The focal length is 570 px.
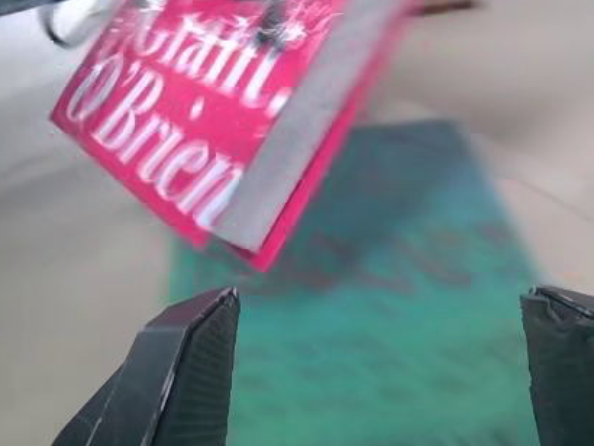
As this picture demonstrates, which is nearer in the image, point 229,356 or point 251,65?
point 229,356

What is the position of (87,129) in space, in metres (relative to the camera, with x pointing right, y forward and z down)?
(-0.094, 0.268, -0.042)

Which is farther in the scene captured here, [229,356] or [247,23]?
[247,23]

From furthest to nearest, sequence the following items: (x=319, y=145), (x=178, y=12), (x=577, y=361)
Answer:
(x=178, y=12), (x=319, y=145), (x=577, y=361)

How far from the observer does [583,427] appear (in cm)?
7.3

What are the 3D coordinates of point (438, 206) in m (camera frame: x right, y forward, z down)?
(0.073, 0.293, -0.008)

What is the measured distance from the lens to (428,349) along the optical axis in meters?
0.225

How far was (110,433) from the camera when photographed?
6.3 centimetres

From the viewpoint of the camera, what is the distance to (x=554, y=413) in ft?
0.277

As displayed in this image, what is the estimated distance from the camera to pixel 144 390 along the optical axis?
0.222ft

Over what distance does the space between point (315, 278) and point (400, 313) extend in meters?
0.043

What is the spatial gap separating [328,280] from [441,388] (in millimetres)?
74

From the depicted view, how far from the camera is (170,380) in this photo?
69 millimetres

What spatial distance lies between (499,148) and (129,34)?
9.02 inches

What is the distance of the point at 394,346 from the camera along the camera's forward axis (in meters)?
0.228

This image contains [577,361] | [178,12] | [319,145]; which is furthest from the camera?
[178,12]

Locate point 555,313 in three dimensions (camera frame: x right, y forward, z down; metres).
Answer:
(0.040, 0.087, 0.014)

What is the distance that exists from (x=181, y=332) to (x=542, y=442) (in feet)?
0.195

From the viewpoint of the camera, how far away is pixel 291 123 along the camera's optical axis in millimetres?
200

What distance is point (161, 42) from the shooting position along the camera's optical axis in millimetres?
256

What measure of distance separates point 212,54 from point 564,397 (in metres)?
0.193
